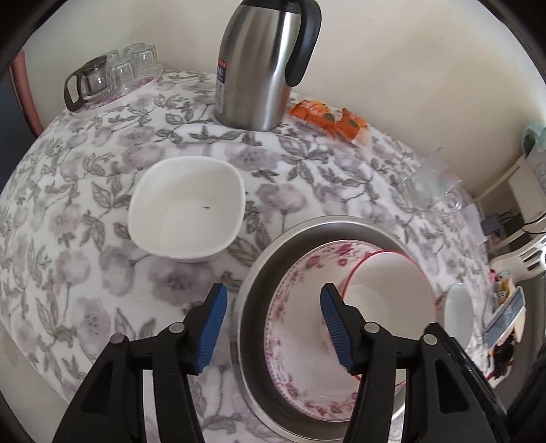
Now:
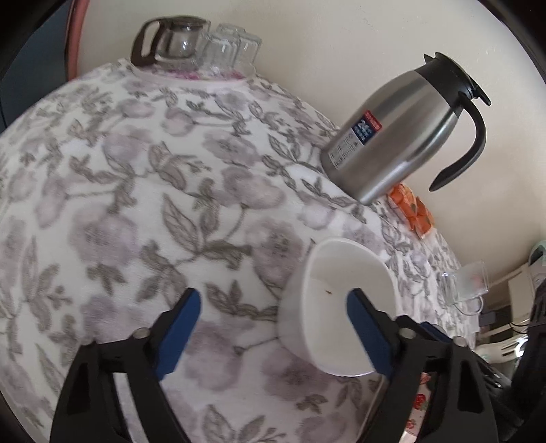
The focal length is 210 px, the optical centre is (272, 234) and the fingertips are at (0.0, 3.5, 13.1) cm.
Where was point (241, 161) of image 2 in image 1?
[140, 142]
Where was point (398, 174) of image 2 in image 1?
[276, 91]
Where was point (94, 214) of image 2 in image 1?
[59, 210]
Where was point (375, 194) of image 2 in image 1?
[270, 118]
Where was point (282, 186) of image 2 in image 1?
[165, 145]
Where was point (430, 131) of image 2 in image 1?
[270, 39]
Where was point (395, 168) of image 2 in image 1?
[269, 88]
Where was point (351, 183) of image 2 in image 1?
[239, 118]
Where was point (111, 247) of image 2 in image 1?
[68, 222]
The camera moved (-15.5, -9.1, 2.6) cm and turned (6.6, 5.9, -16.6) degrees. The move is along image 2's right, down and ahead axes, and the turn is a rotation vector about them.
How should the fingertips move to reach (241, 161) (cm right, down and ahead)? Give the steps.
Same point in image 1: (140, 142)
Lens distortion: too large to triangulate
Estimated depth: about 23.8 cm
Right of the camera: about -3.7 cm
Down from the camera: about -8.7 cm
From the fingertips = (right, down, depth) - fingertips = (-3.7, -8.7, 23.8) - (0.0, 3.5, 13.1) = (-3.7, -12.2, 10.7) cm
If I closed now, would that point be between the fingertips? no
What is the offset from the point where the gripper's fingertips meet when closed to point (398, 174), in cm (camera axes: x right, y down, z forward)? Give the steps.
Same point in image 1: (276, 91)
Lens distortion: too large to triangulate
Estimated depth: about 25.1 cm
Right of the camera: about 18.1 cm
Down from the camera: about -8.6 cm
From the fingertips = (right, down, depth) - fingertips = (18.1, -8.6, 25.1) - (0.0, 3.5, 13.1) = (18.1, -12.1, 12.0) cm
If I closed now, would that point be between the fingertips? no
